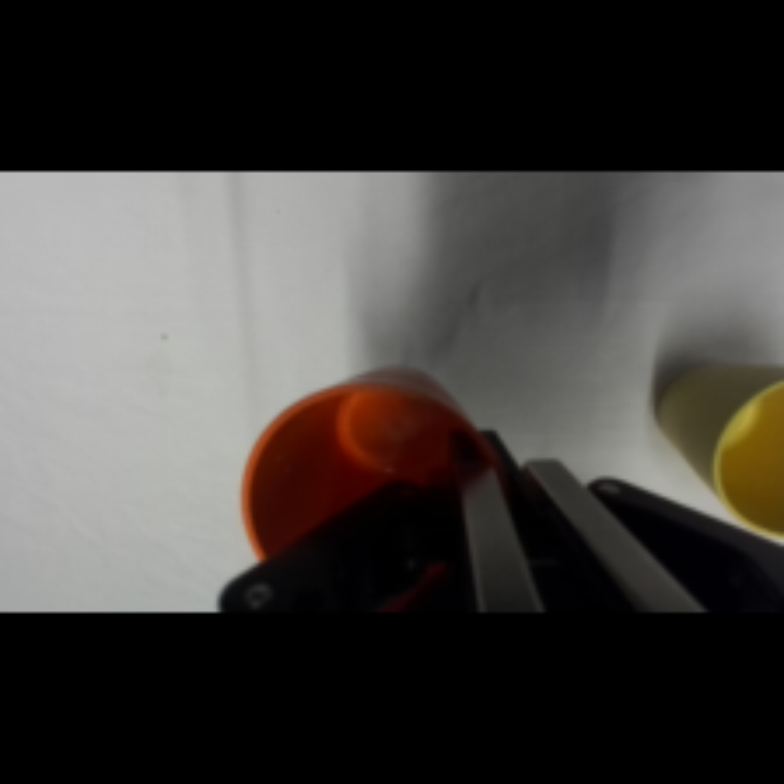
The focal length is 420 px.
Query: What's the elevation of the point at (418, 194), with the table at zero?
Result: 0 mm
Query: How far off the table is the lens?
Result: 273 mm
